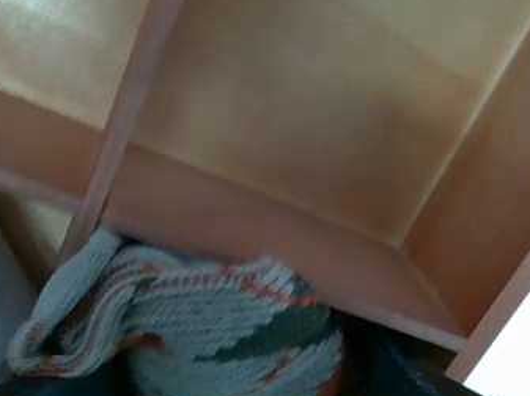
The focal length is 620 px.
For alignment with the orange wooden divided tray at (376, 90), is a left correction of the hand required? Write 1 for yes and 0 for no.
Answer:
0
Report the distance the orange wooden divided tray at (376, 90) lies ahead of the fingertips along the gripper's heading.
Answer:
4.9 cm.
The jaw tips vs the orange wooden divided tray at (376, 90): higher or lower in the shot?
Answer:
Lower.
